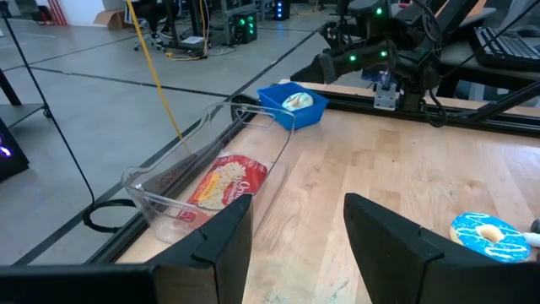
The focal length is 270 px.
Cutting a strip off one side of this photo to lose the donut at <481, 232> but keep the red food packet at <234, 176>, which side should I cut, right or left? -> Right.
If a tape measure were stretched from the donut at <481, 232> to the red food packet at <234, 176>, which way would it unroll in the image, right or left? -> Left.
